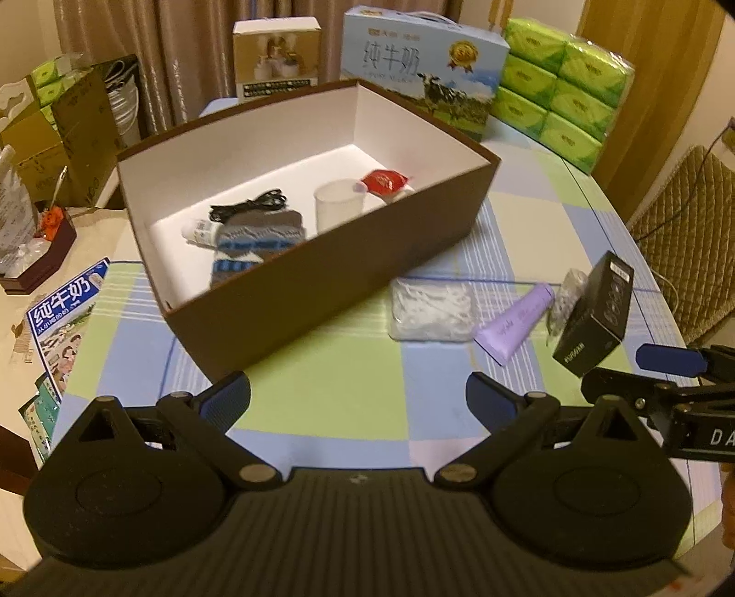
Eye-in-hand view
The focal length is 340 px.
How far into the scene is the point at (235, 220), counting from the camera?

13.7 in

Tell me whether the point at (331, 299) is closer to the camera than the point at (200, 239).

yep

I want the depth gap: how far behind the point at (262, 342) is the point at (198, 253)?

3.3 in

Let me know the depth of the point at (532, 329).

13.0 in

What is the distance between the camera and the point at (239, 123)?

13.8 in

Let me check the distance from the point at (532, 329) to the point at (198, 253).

14.7 in

